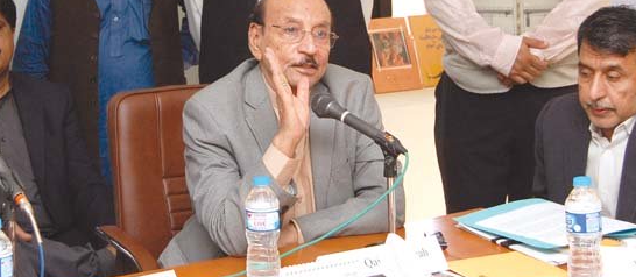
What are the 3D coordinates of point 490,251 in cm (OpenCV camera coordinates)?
(40, 26, 263)

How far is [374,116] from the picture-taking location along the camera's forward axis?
123 inches

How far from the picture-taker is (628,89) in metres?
3.04

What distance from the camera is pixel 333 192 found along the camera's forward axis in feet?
9.79

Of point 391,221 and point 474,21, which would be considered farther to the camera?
point 474,21

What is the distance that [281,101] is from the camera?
9.24 feet

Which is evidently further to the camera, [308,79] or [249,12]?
[249,12]

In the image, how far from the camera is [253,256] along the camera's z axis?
2492 millimetres

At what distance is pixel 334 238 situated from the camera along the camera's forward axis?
278 cm

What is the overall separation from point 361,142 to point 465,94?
0.94 m

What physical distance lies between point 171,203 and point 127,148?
0.66ft

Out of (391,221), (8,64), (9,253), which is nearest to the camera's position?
(9,253)

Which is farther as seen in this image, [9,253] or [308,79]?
[308,79]

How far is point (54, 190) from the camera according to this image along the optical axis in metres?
3.61

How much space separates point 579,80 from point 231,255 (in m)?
1.11

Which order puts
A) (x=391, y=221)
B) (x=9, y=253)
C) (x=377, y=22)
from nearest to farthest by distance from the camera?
(x=9, y=253) < (x=391, y=221) < (x=377, y=22)

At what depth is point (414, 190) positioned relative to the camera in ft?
17.5

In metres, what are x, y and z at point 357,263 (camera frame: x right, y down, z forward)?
(0.07, 0.23, 2.14)

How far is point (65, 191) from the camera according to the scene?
3658mm

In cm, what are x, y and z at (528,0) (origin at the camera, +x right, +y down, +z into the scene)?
(70, -46, 386)

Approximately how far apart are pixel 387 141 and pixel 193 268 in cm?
52

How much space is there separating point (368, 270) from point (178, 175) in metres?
1.19

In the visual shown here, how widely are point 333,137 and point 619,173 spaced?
77 cm
